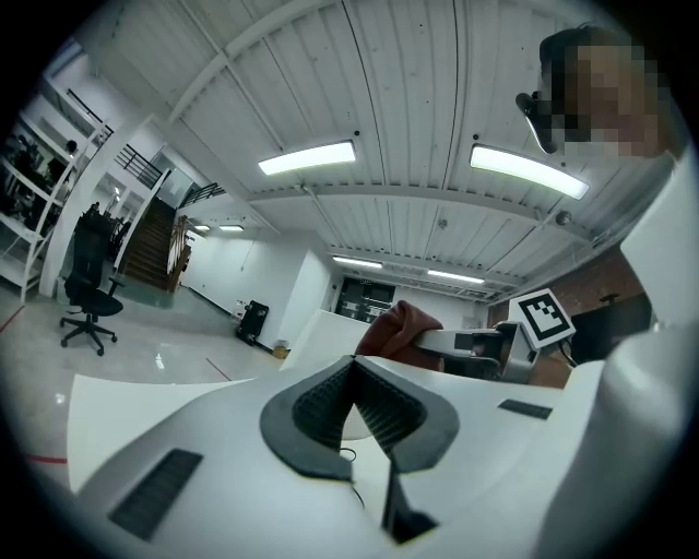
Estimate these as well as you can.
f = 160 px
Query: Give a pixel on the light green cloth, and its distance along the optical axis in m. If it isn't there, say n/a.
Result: n/a
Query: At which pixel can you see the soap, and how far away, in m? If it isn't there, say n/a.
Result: n/a
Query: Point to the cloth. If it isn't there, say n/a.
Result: [401, 324]
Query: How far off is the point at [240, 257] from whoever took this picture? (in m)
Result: It's 3.98 m away.
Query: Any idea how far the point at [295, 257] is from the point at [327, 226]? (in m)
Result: It comes to 0.98 m.
